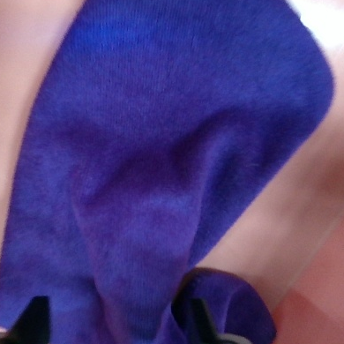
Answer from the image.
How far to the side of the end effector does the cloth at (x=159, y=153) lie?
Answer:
My estimate is 18 mm right.
